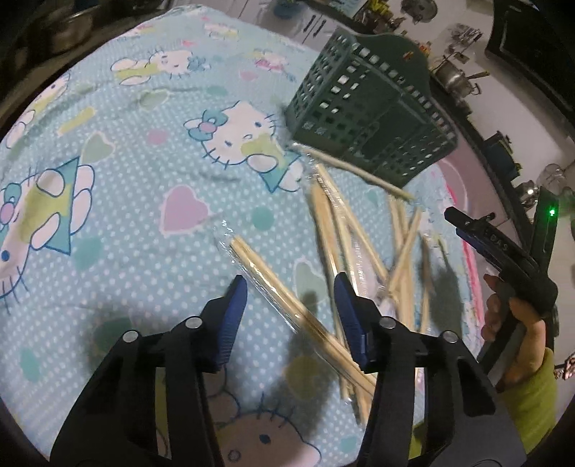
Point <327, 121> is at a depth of 18.5 centimeters.
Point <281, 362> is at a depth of 11.2 centimeters.
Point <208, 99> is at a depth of 18.1 centimeters.
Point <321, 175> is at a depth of 19.0 centimeters.
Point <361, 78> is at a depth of 14.2 centimeters.
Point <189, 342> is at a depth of 6.3 centimeters.
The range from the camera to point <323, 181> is 19.0 centimeters.
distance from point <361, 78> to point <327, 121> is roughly 5.3 centimeters
